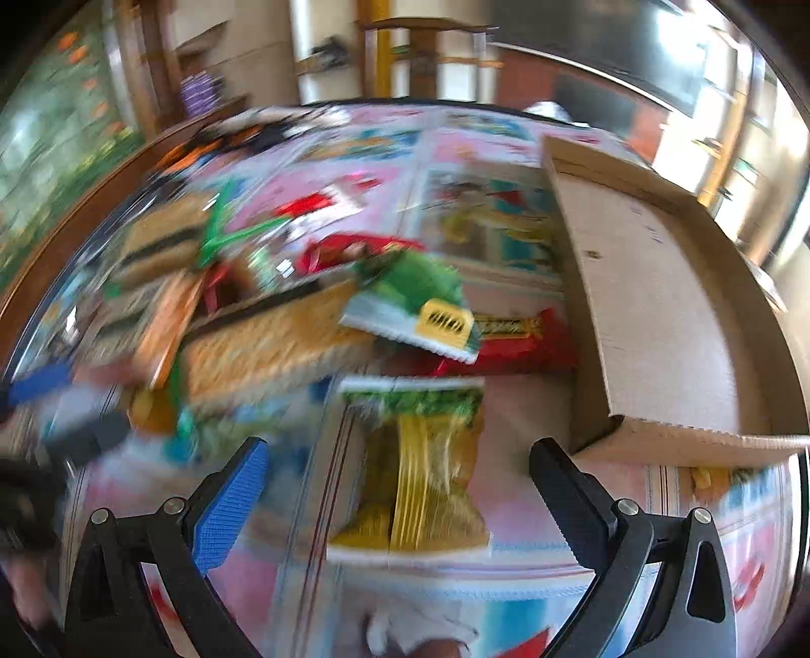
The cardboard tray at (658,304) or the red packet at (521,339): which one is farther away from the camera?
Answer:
The cardboard tray is deeper.
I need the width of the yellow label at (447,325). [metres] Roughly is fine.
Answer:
It's about 0.02 m across.
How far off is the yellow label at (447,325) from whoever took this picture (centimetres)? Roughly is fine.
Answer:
11 cm from the camera.
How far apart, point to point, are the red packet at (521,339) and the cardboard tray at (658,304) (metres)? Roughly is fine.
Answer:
Estimated: 0.12 m.
